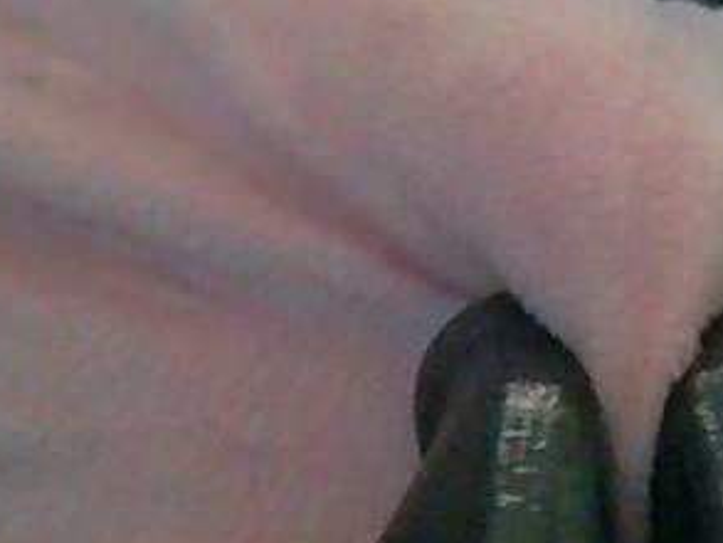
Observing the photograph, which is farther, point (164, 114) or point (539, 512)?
point (164, 114)

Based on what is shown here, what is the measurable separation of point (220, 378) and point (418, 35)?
0.04 metres

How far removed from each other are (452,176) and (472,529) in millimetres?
36

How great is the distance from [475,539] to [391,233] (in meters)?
0.04

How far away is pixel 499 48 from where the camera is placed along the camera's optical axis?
91mm

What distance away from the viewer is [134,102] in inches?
4.57

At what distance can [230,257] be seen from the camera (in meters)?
0.10

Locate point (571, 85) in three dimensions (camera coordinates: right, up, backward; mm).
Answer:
(18, 16, -84)

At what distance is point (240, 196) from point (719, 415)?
0.06 meters

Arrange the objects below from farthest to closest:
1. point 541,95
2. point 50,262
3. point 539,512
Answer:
point 50,262 > point 541,95 > point 539,512

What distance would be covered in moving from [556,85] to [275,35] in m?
0.04

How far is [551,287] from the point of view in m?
0.08

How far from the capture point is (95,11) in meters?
0.12

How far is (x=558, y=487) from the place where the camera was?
0.208ft

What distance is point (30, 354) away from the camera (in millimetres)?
103

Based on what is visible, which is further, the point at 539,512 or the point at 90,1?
the point at 90,1

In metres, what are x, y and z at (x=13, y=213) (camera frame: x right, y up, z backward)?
(-0.035, 0.006, -0.110)

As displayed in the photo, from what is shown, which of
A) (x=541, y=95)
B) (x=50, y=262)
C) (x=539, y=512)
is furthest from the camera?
(x=50, y=262)

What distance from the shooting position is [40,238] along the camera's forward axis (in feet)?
0.36

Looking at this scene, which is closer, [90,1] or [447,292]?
[447,292]

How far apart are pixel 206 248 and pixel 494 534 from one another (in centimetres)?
5.3

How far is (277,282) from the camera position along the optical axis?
0.10 meters

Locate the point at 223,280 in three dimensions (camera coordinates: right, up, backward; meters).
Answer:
(-0.014, -0.001, -0.105)
